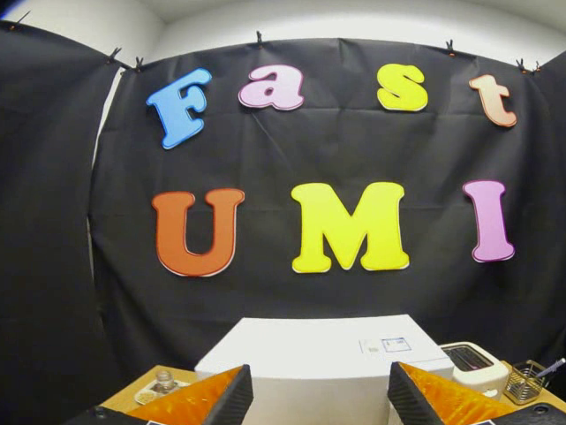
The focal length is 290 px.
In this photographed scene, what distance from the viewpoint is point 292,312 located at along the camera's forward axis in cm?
74.4

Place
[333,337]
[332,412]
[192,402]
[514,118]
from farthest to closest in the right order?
[514,118], [333,337], [332,412], [192,402]

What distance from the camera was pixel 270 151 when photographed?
0.850 m

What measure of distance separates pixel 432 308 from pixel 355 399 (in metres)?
0.526

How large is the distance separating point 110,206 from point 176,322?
0.478m

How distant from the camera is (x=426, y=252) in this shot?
73.2 cm

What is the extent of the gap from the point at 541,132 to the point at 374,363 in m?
1.092

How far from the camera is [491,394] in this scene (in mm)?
281

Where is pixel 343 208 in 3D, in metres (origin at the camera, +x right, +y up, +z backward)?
(0.171, 0.016, -0.795)

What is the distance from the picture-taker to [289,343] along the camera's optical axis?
1.398 feet

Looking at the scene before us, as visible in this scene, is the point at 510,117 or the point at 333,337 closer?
the point at 333,337

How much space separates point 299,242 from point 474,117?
2.572 feet

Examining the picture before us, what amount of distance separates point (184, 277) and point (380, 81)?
0.959 meters

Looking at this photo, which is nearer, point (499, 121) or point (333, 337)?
point (333, 337)

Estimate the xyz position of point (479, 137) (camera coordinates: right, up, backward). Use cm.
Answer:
(64.8, 31.9, -76.2)

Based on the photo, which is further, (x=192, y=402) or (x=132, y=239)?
(x=132, y=239)

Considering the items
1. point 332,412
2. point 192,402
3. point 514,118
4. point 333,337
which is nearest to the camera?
point 192,402

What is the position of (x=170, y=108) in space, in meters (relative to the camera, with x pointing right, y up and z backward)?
(-0.414, 0.432, -0.905)

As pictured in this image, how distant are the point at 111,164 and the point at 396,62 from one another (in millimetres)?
1088

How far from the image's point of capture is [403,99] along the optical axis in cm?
82.8

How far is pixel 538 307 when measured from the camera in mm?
603

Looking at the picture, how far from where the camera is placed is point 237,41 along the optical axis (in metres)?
0.951

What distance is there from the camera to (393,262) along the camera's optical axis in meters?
0.743
